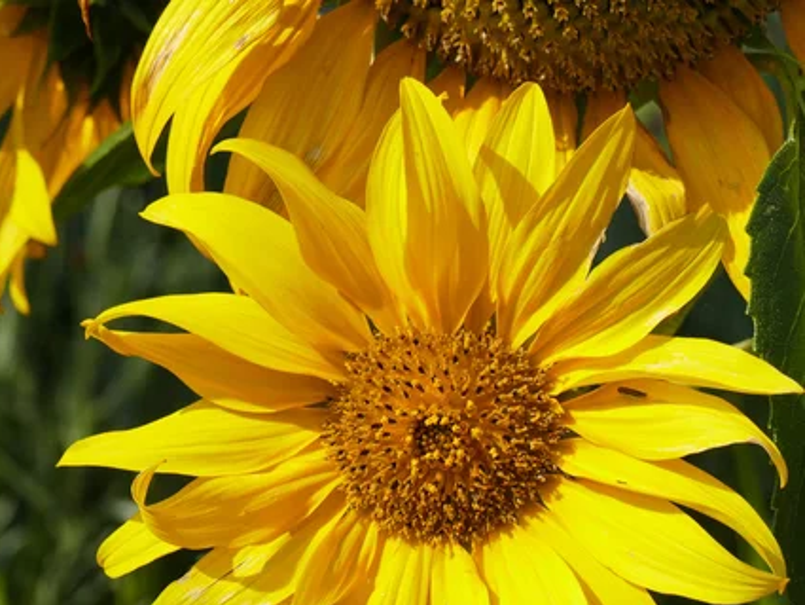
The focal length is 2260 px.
Next: overall length of the yellow petal at x=201, y=442. Answer in centimetres.
5.9 cm.

What's the actual width across the yellow petal at x=201, y=442? Answer in centimetres.
1.6 cm.

the flower disk florets at x=444, y=435 how wide
Answer in centimetres.
5.3 cm.

